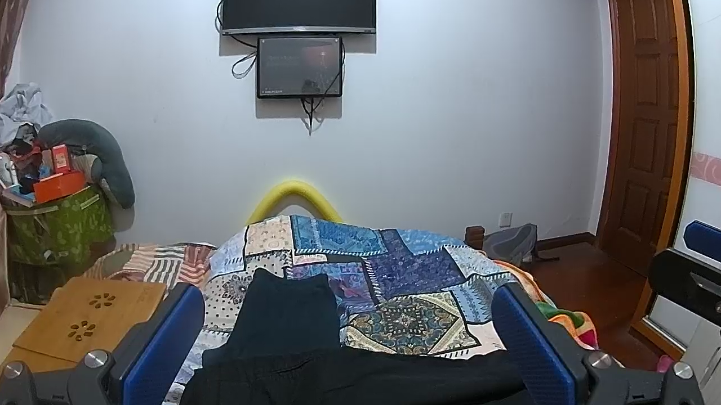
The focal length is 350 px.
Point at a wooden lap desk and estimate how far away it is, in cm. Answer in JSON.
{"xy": [88, 320], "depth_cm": 60.9}
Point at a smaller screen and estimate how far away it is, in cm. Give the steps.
Location: (299, 67)
Edges: (258, 66), (341, 66)
Apparent span = 341 − 258 = 83 px
Physical span ≈ 38.7 cm
Distance = focal length × physical span ÷ apparent span = 350 × 38.7 ÷ 83 = 163.2 cm
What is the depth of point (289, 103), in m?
1.633
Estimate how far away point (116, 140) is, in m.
1.507
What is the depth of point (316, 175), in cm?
174.3
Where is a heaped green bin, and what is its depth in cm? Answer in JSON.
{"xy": [59, 225], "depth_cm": 111.5}
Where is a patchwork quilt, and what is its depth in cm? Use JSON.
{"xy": [413, 275], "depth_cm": 81.6}
